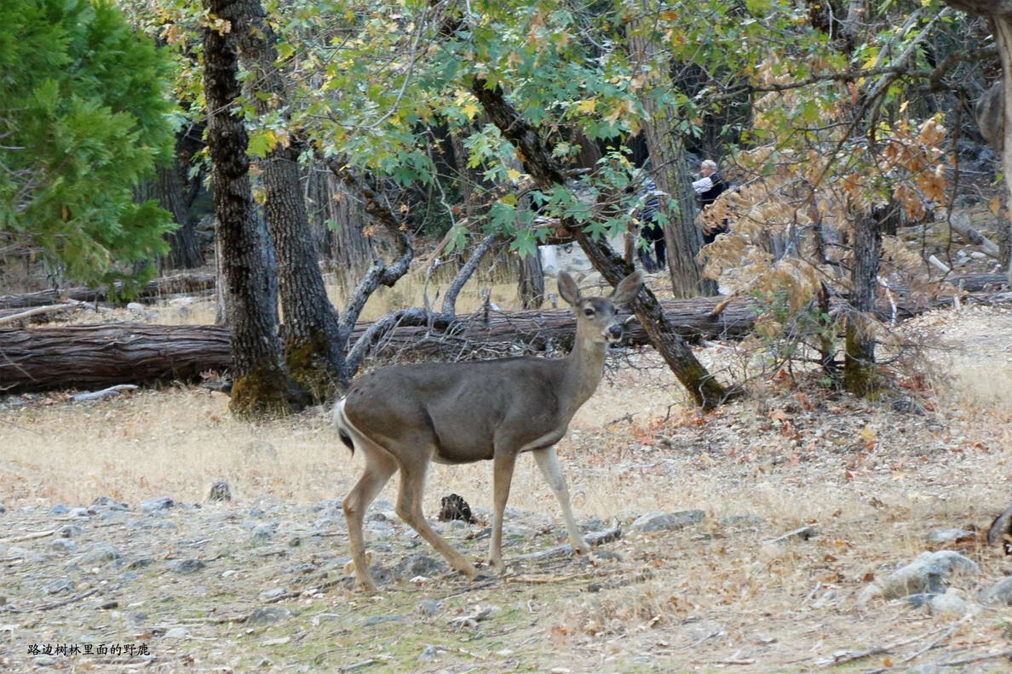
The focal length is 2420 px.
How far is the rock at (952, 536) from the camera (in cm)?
1345.3
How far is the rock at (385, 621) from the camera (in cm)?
1294.5
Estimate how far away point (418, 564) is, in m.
14.930
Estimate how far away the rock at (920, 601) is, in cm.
1073.4
